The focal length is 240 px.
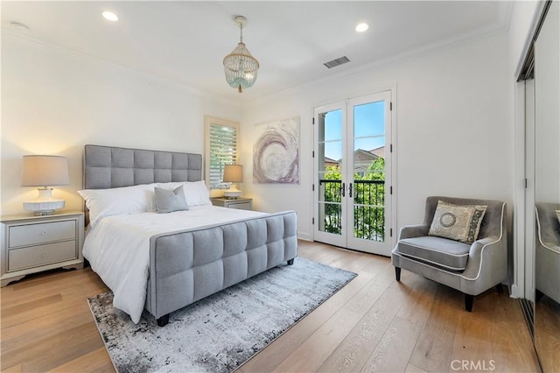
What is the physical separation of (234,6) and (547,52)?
2.36 meters

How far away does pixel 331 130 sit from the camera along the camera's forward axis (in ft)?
12.8

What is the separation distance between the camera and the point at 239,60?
91.4 inches

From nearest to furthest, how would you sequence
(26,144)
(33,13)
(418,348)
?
1. (418,348)
2. (33,13)
3. (26,144)

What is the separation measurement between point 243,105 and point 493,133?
164 inches

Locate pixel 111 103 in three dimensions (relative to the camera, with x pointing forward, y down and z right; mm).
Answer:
(3430, -1176, -2395)

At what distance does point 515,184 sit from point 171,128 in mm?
4501

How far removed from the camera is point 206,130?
4527mm

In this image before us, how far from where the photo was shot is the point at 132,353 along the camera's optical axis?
1488mm

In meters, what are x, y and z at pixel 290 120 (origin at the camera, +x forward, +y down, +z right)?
(4.35, -1.19, 0.18)

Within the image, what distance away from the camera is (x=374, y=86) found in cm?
342

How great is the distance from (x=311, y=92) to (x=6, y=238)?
4244 mm

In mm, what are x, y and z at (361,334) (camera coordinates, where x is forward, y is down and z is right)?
(1694, 1036, 575)

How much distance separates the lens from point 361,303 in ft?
6.93

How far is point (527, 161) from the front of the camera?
82.0 inches

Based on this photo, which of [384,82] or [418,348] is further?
[384,82]

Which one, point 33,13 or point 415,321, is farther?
point 33,13

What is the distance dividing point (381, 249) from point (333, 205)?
954 millimetres

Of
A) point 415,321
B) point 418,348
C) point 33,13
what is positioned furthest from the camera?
point 33,13

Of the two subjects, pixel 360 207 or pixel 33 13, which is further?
pixel 360 207

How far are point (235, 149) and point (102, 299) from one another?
138 inches

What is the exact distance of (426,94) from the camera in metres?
2.99

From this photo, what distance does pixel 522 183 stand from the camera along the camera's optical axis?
2.10 meters
